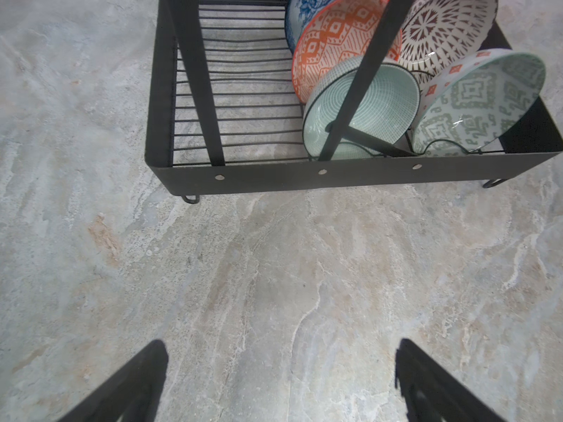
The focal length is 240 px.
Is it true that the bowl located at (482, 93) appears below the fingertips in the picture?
No.
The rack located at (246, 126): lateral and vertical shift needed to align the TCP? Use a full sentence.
Aligning the claw with the rack located at (246, 126) in the end effector's frame takes 4.1 centimetres left and 4.8 centimetres up.
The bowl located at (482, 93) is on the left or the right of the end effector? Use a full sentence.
In this image, the bowl located at (482, 93) sits on the gripper's right.
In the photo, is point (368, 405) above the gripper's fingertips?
No.
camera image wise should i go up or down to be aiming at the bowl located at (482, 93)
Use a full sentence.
In the wrist camera image, pointing straight at the bowl located at (482, 93) requires the gripper to move up.
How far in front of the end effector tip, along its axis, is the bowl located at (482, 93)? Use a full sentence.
The gripper's remaining advance to be level with the bowl located at (482, 93) is 22.8 centimetres.
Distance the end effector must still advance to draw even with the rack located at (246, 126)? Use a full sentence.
The approach-axis offset between the TCP and the rack located at (246, 126) is 25.3 centimetres.
